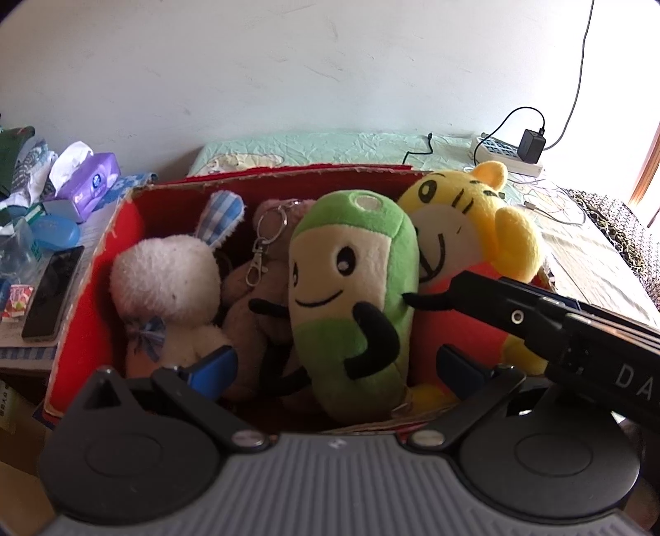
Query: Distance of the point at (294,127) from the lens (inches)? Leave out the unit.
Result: 22.9
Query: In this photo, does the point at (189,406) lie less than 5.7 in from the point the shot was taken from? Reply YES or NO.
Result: YES
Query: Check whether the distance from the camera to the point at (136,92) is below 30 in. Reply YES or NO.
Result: YES
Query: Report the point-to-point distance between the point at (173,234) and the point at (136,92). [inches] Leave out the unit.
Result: 18.2
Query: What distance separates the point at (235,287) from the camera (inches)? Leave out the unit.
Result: 8.4
